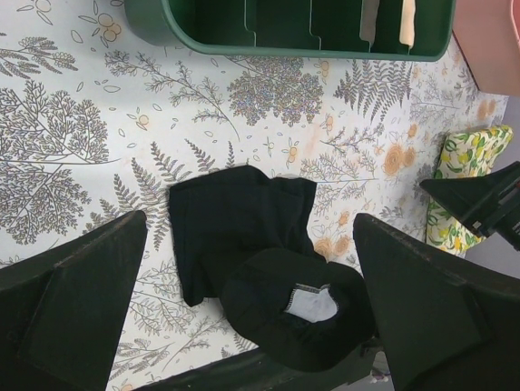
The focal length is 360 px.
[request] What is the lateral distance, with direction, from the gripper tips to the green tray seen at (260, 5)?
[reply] The left-right offset of the green tray with respect to the end effector is 0.3 inches right.
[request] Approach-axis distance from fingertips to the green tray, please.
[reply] For the fingertips to be even with the green tray, the arm must advance 8.5 inches.
